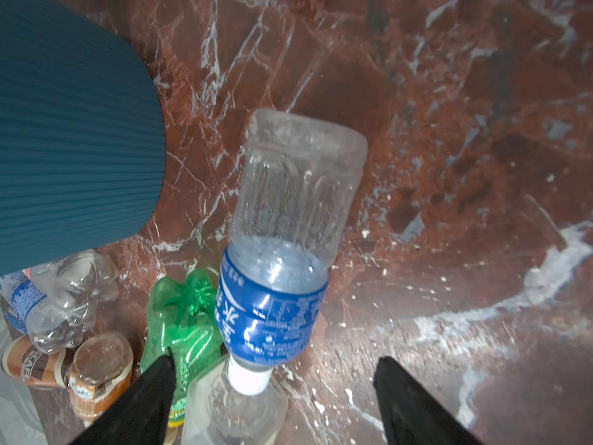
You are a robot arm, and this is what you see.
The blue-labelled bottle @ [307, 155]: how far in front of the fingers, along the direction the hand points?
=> 0.044 m
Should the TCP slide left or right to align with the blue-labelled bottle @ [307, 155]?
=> right
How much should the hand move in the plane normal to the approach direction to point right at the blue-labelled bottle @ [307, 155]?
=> right by 0.016 m, up by 0.065 m
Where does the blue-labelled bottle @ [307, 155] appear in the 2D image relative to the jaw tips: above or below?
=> above
